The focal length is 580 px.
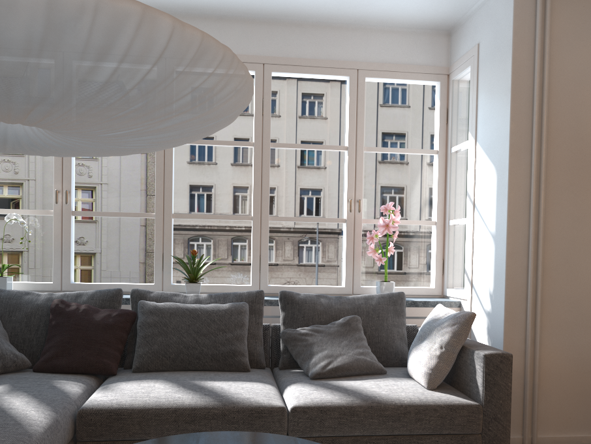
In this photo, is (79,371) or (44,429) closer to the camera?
(44,429)

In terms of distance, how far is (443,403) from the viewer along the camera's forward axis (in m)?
2.74

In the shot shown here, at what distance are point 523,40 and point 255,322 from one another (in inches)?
90.5

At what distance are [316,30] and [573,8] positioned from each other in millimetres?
1689

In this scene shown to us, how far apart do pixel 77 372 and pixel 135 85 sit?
2169 millimetres

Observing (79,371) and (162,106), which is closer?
(162,106)

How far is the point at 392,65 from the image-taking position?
4356mm

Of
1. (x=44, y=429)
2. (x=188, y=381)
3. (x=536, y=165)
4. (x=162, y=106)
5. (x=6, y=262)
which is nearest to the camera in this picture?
(x=162, y=106)

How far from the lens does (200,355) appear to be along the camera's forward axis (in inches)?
126

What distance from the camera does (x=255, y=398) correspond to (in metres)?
2.70

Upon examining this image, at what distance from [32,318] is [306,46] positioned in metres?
2.62

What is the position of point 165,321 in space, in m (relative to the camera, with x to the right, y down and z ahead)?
(-0.75, 0.57, 3.28)

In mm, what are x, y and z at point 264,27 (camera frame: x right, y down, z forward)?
(-222, -1383, 4264)

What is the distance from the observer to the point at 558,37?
351 cm

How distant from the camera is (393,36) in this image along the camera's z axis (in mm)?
4381

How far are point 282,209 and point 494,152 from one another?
5479 cm

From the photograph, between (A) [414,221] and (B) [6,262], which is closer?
(A) [414,221]

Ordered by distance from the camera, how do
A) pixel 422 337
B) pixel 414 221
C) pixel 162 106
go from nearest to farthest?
pixel 162 106
pixel 422 337
pixel 414 221

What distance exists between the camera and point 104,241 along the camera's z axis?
192 feet

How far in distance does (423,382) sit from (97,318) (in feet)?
6.06

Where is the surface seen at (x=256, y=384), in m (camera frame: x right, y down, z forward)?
(-0.20, 0.84, 2.93)

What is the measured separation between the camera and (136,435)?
2529 millimetres

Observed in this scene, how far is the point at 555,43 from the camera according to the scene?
351cm
